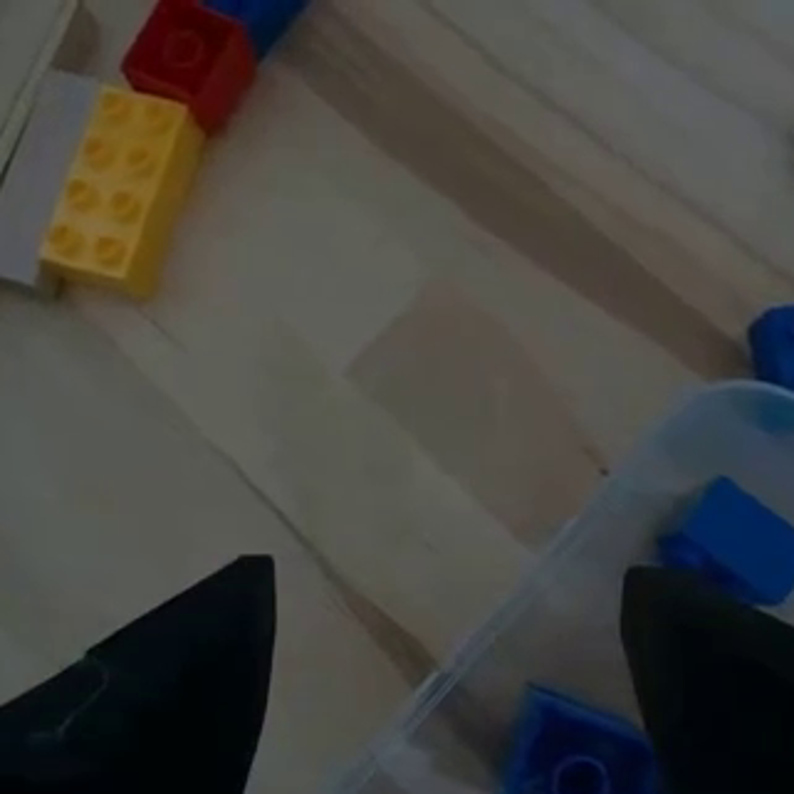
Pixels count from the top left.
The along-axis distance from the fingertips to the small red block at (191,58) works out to 197 mm.
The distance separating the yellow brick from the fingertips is 208 mm.
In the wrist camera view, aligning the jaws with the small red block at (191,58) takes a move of 74 mm left and 84 mm up.
